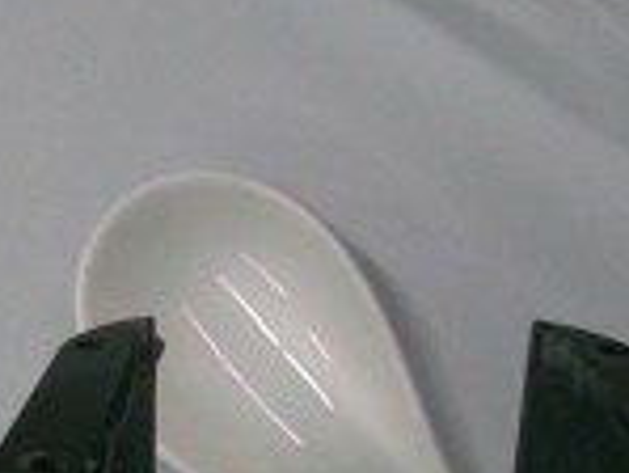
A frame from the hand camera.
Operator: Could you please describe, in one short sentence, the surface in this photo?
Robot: It is a plain, light grey surface.
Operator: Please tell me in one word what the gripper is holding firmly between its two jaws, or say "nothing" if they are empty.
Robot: Nothing
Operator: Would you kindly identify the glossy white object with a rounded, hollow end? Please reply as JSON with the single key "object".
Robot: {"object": "spoon"}
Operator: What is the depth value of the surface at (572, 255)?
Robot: 15.3 centimeters
